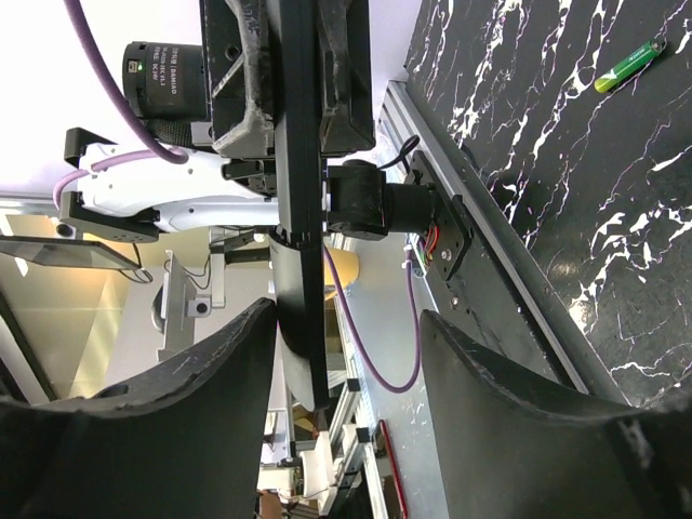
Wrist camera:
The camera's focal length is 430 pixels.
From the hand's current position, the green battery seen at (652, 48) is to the right.
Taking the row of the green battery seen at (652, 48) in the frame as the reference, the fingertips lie below it.
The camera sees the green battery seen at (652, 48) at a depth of 25.6 centimeters.
